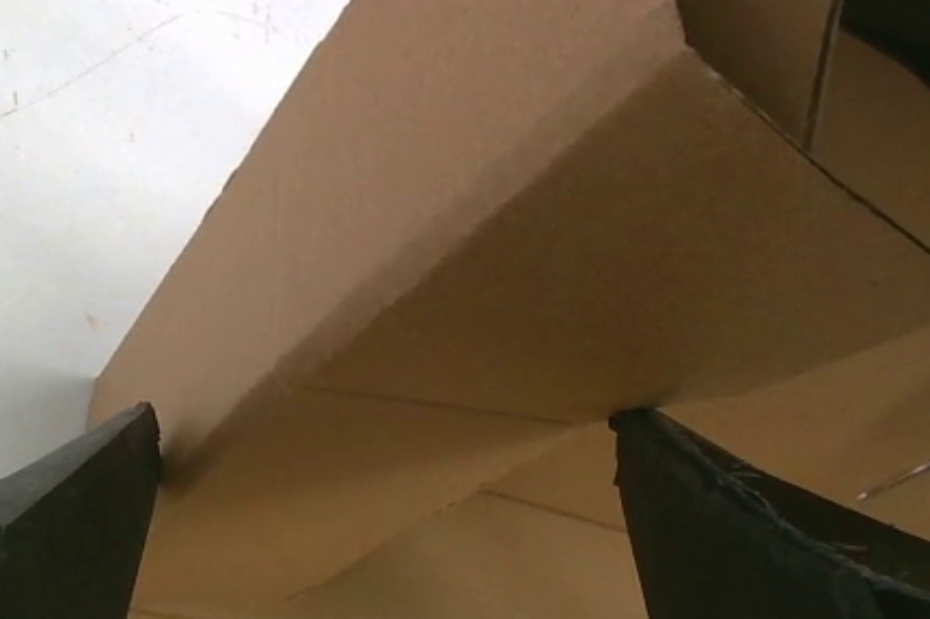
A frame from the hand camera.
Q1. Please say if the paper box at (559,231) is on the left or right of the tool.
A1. right

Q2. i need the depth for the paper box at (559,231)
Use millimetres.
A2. 95 mm

